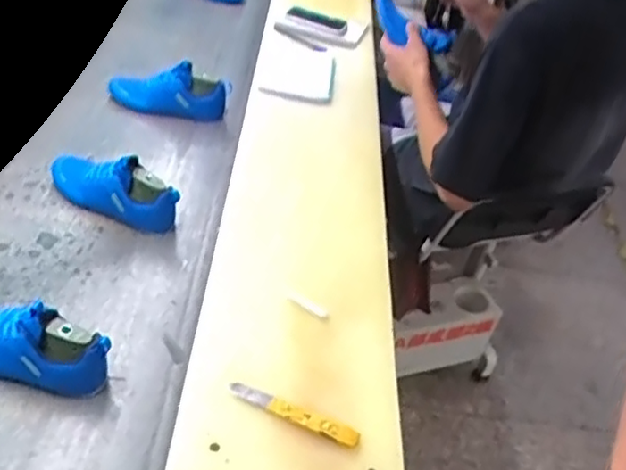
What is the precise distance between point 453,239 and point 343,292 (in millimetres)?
609

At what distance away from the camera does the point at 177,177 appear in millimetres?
1242

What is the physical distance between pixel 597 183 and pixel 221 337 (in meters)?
0.912

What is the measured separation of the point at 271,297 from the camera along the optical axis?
0.935 m

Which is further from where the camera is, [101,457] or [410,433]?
[410,433]

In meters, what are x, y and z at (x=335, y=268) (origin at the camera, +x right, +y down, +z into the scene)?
(0.033, 0.051, 0.976)

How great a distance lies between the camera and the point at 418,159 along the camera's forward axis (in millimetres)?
1225

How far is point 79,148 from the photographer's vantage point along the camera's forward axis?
1.264 m

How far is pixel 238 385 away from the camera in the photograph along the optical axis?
82.1 centimetres

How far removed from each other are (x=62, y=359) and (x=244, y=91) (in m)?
0.777

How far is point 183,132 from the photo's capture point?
1.365m

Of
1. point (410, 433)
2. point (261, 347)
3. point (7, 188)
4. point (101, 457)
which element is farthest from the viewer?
point (410, 433)

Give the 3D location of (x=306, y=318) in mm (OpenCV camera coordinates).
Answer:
(-9, 119, 928)

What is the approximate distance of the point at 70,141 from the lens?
1281 millimetres

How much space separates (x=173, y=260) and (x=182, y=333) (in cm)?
17.1

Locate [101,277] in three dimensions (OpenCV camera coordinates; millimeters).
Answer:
(-323, 65, 996)

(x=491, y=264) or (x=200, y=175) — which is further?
(x=491, y=264)

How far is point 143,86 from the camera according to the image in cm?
137.4

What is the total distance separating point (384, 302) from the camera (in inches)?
37.35

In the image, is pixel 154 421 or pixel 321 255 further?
pixel 321 255

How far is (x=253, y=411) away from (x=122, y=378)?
19.8cm

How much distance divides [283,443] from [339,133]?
2.270 ft

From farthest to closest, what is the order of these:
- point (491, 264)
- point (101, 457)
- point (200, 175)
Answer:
point (491, 264) → point (200, 175) → point (101, 457)
